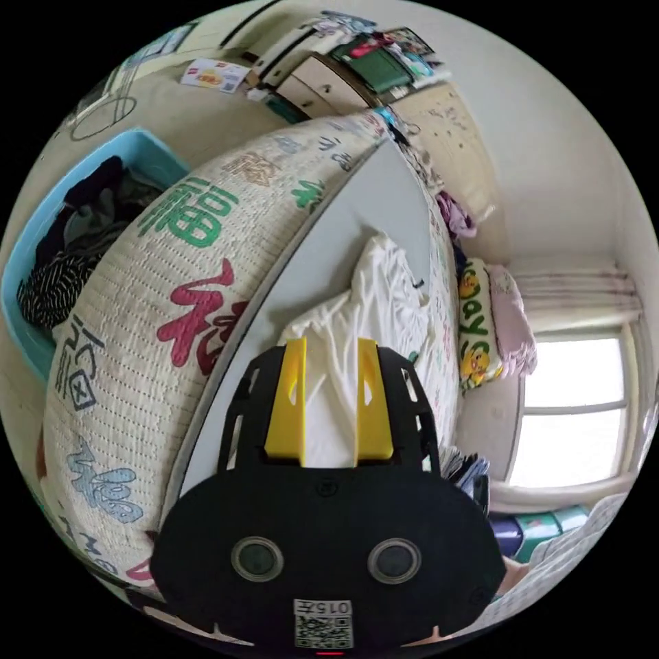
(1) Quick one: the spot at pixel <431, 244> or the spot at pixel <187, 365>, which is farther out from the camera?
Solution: The spot at pixel <431, 244>
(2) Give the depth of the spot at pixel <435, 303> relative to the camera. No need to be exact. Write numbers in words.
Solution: Sixty-four centimetres
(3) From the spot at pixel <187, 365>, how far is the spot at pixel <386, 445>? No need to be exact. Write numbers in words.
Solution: Fifteen centimetres
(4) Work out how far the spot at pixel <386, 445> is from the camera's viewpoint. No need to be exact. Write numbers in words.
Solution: Six centimetres
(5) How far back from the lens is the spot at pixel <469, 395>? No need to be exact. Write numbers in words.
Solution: One hundred twenty-eight centimetres
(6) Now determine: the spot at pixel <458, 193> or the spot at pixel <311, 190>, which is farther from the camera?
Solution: The spot at pixel <458, 193>
